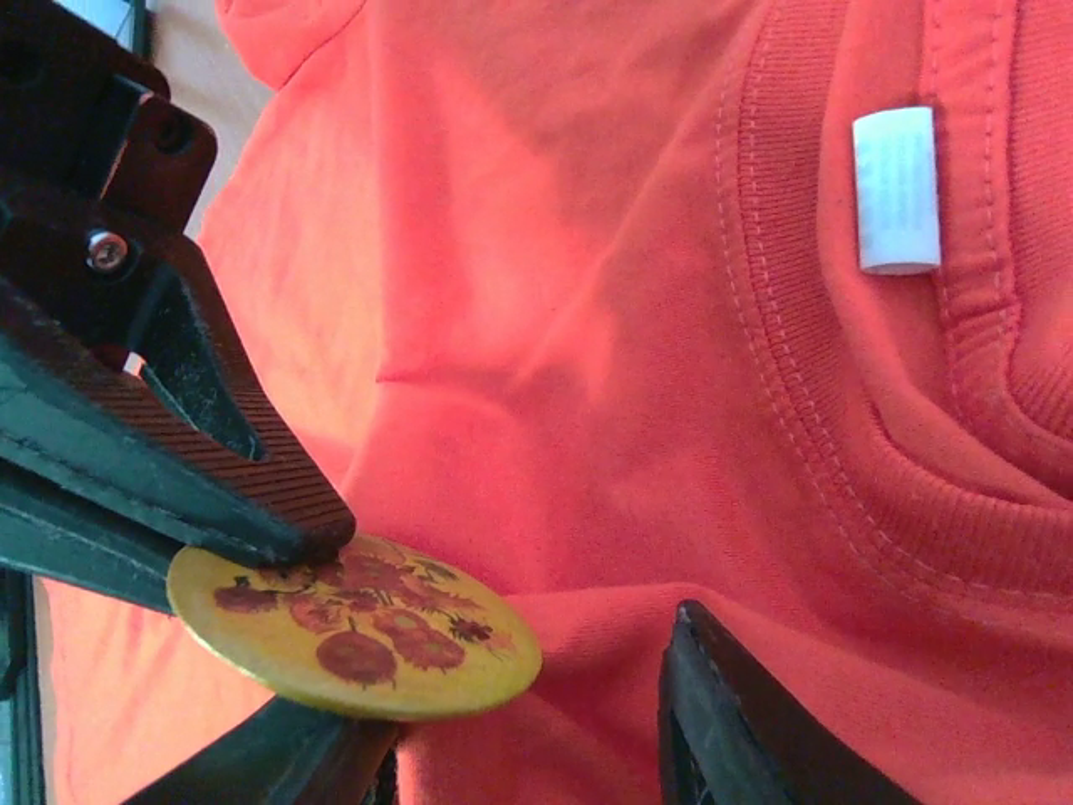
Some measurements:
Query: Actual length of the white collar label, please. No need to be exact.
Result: 0.03 metres
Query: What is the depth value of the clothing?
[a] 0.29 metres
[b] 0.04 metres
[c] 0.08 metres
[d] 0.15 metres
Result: d
